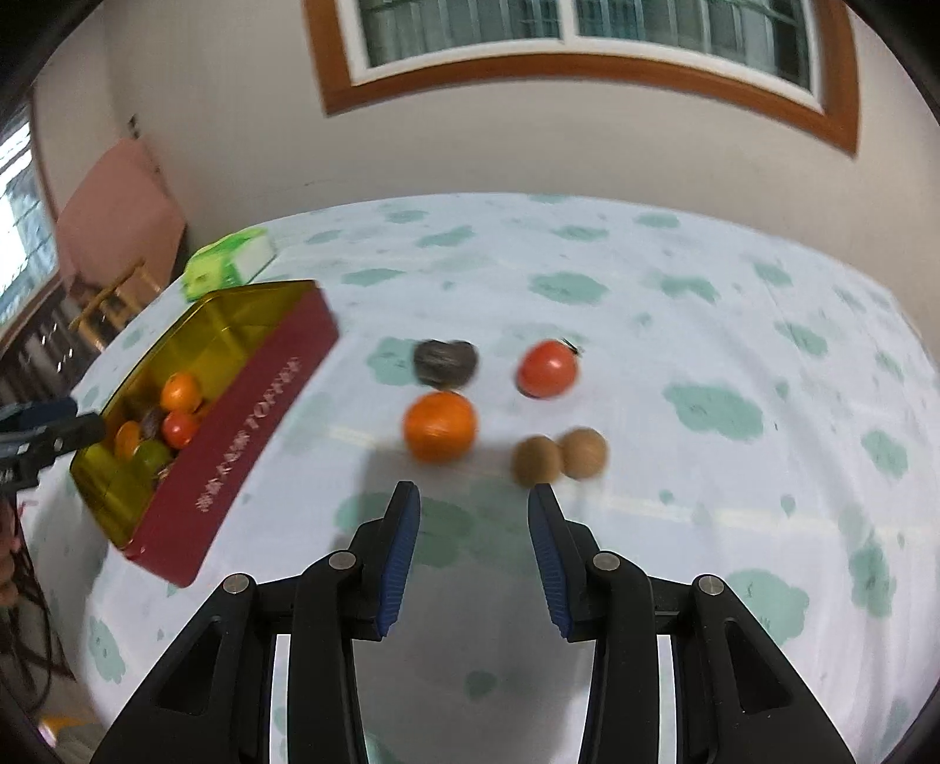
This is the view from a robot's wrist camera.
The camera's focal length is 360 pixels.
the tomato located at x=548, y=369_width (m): 0.034
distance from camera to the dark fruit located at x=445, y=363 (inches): 7.9
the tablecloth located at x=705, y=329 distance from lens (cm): 23.3
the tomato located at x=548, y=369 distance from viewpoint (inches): 7.6
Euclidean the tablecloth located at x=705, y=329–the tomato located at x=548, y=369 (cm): 14.9
